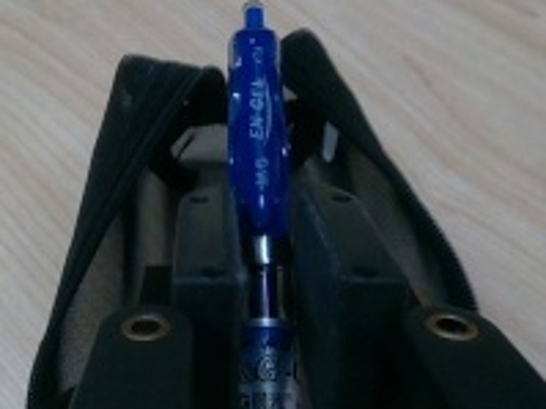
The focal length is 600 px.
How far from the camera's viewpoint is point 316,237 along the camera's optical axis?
0.089 meters

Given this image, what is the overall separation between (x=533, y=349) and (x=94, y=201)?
0.144m

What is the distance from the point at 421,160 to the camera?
0.762 ft

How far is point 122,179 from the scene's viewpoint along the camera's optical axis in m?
0.144

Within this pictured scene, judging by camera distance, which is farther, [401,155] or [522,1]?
[522,1]

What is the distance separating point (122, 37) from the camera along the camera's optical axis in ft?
0.857

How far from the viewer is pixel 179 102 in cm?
15.7

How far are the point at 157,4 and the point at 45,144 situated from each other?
88 mm

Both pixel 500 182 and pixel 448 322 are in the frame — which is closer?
pixel 448 322

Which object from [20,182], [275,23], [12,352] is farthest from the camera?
[275,23]

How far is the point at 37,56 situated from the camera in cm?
25.5

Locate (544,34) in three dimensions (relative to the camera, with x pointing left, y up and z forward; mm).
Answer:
(-114, 72, 267)

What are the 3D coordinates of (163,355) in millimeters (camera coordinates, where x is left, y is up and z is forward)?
(12, -17, 66)

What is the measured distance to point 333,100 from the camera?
0.547ft

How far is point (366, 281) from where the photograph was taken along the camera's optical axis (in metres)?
0.076

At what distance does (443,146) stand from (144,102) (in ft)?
0.411

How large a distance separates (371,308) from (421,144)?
169 millimetres

